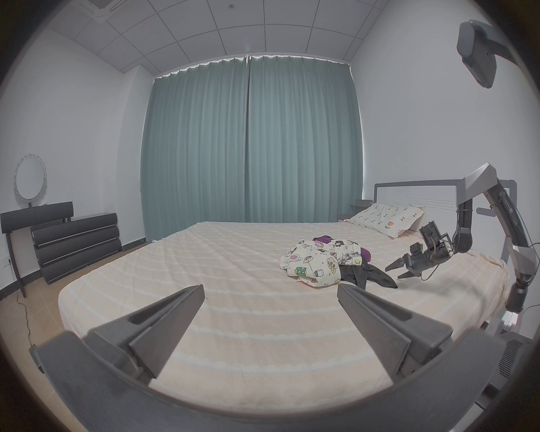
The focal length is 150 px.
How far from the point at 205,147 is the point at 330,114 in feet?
5.750

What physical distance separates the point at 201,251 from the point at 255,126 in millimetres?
1669

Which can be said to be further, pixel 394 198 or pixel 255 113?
pixel 255 113

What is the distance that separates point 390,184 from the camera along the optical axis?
1223 millimetres

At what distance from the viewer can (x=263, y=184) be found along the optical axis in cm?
179.5

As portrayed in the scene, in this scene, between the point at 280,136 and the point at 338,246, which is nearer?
the point at 338,246

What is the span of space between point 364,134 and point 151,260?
2.502 meters

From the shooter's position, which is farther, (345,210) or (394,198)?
(345,210)

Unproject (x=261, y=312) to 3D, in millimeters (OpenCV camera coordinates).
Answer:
(-20, 243, 329)

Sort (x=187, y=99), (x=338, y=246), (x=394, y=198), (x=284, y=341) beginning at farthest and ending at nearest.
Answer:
(x=187, y=99) → (x=394, y=198) → (x=338, y=246) → (x=284, y=341)

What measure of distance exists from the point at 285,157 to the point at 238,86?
1245 millimetres

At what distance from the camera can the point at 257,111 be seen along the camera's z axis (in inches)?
65.29

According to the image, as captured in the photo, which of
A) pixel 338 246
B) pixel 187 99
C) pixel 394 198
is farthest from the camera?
pixel 187 99

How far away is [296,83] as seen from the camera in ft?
5.233

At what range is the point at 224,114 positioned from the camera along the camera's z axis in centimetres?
166.0

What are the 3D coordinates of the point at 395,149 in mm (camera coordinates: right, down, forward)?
(1279, -676, 1106)

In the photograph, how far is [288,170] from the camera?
1.773 m

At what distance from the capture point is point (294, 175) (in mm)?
1781

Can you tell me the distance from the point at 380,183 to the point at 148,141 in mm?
3250

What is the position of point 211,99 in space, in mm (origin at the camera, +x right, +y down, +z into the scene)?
(-819, -1637, 1627)

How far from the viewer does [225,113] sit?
1658 mm

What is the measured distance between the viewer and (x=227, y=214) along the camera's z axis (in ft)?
5.960

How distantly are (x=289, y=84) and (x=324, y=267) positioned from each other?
91.41 inches
